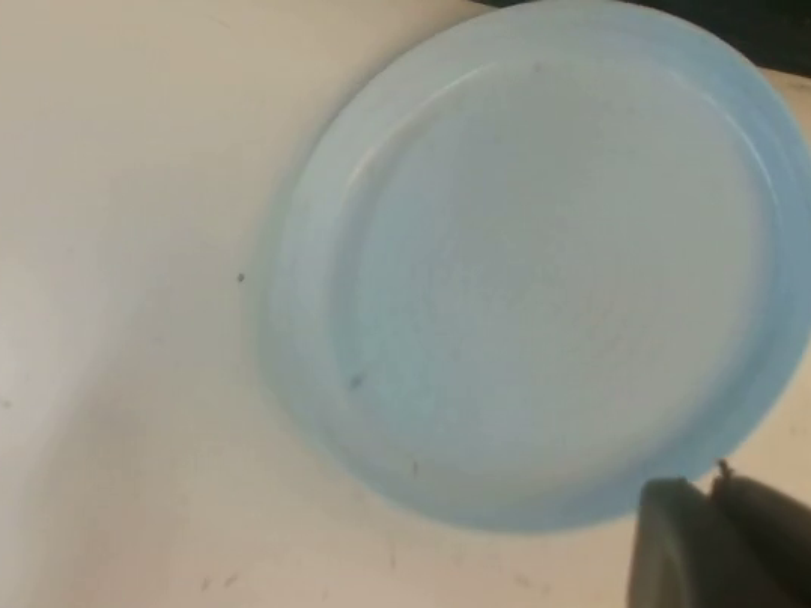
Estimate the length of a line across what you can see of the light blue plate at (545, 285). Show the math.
Physical size ≈ 19.1 cm
Edge pixels: (395, 499), (706, 33)
Size in the image = √((706 − 395)² + (499 − 33)²) = 560 px
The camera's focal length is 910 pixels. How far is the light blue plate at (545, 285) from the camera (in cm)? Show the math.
Distance from the camera = focal length × physical size ÷ size in the image = 910 × 19.1 ÷ 560 = 31.0 cm
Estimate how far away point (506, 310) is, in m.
0.33
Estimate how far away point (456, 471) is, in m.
0.33
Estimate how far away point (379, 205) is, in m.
0.36
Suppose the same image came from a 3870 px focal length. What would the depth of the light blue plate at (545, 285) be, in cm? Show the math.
Distance from the camera = focal length × physical size ÷ size in the image = 3870 × 19.1 ÷ 560 = 132.0 cm
